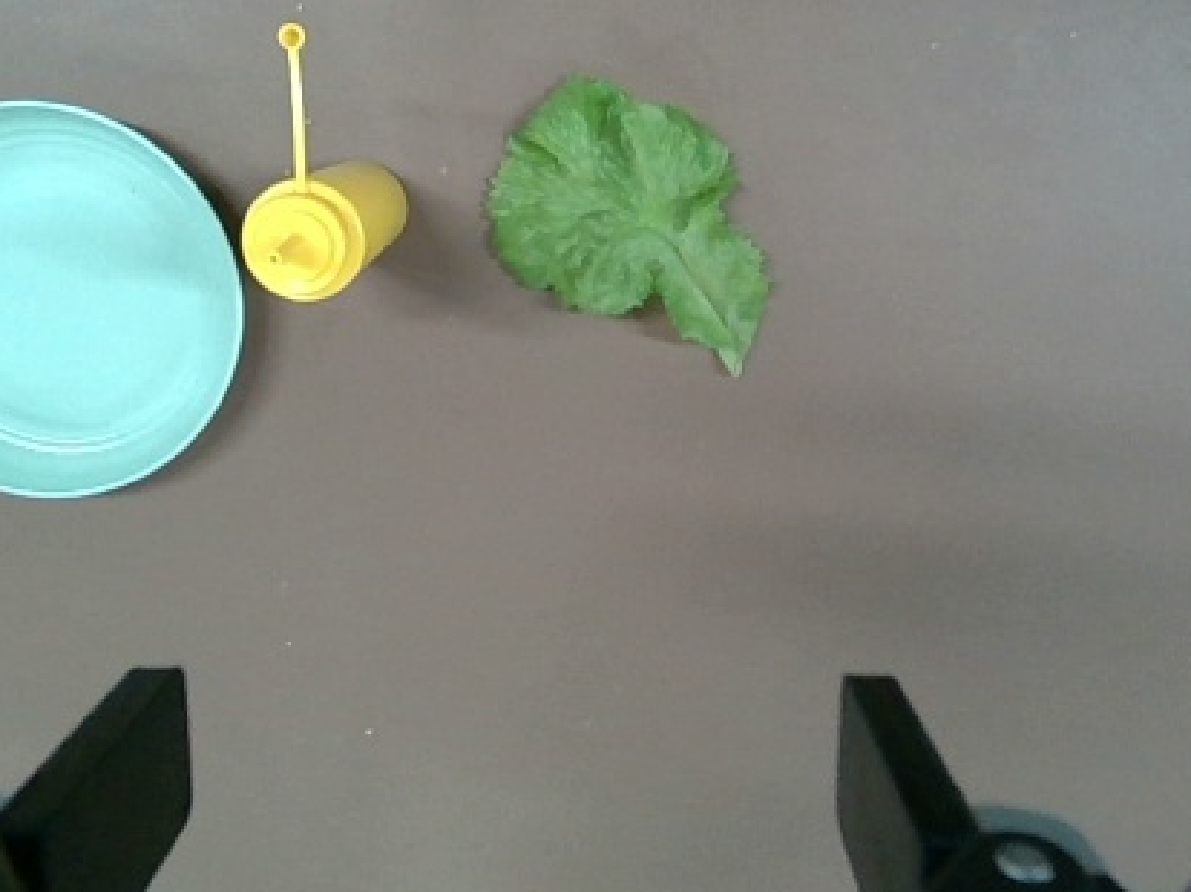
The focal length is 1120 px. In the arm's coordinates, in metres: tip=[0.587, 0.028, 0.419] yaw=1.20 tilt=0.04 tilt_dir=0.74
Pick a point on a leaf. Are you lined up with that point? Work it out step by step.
Leaf: at (611, 182)
Spot straight below the gripper: (539, 304)
Offset right in the image ≈ 0.036 m
Offset up in the image ≈ 0.064 m
Image right, in the arm's axes = (cos(yaw), sin(yaw)) = (cos(1.20), sin(1.20)) = (0.362, 0.932)
Image up, in the arm's axes = (-sin(yaw), cos(yaw)) = (-0.932, 0.362)
Move = offset right * image right + offset up * image up = 0.036 * (0.362, 0.932) + 0.064 * (-0.932, 0.362) = (-0.047, 0.057) m
Target = tip + move = (0.587, 0.028) + (-0.047, 0.057) = (0.540, 0.085) m
Length of the move = sqrt((-0.047)^2 + 0.057^2) = 0.074 m
Lined up (within 0.02 m)? 0.074 >= 0.02, so no
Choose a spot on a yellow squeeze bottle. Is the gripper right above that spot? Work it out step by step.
Yellow squeeze bottle: at (317, 225)
Spot straight below the gripper: (539, 304)
Offset right in the image ≈ -0.080 m
Offset up in the image ≈ 0.053 m
Image right, in the arm's axes = (cos(yaw), sin(yaw)) = (cos(1.20), sin(1.20)) = (0.362, 0.932)
Image up, in the arm's axes = (-sin(yaw), cos(yaw)) = (-0.932, 0.362)
Move = offset right * image right + offset up * image up = -0.080 * (0.362, 0.932) + 0.053 * (-0.932, 0.362) = (-0.078, -0.055) m
Target = tip + move = (0.587, 0.028) + (-0.078, -0.055) = (0.509, -0.027) m
Length of the move = sqrt((-0.078)^2 + (-0.055)^2) = 0.095 m
Lined up (within 0.02 m)? 0.095 >= 0.02, so no
